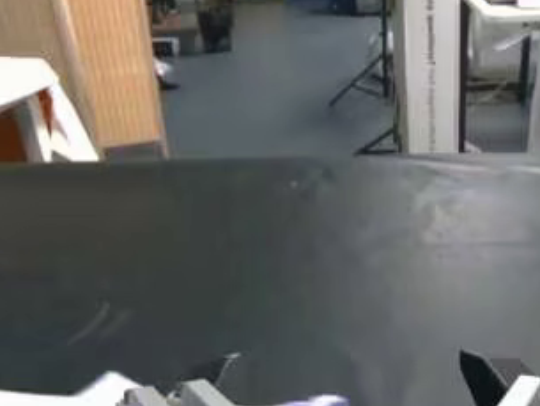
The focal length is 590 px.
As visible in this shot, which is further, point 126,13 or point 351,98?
point 351,98

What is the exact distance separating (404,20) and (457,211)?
2.734 feet

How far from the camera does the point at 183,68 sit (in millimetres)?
4661

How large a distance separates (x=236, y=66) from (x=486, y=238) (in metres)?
4.295

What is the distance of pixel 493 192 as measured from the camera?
1.619 ft

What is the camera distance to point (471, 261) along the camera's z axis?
1.328 ft

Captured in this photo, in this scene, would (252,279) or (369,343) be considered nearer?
(369,343)

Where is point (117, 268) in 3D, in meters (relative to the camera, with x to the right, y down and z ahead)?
(-0.115, 0.050, 0.456)

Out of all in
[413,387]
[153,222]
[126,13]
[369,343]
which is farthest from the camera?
[126,13]

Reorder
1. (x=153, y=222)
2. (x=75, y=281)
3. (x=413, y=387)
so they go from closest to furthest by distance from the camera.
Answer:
(x=413, y=387)
(x=75, y=281)
(x=153, y=222)

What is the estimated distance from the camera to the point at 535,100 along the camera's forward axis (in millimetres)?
1410

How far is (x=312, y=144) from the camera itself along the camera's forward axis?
294.6 centimetres

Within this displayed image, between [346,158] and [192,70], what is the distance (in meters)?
4.217

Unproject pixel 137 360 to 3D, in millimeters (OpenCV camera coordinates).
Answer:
(-80, 95, 357)

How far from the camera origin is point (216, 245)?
46.8 cm

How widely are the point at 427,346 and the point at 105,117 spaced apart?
251.0 centimetres

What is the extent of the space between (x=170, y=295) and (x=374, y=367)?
6.28 inches

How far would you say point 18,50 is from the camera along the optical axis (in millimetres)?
2309

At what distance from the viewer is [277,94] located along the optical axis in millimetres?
3786

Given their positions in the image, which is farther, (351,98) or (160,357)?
(351,98)

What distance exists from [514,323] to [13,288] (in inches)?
13.99

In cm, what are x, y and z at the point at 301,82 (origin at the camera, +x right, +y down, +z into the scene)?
(22.4, -81.2, 399.0)

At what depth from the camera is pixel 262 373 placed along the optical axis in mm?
333
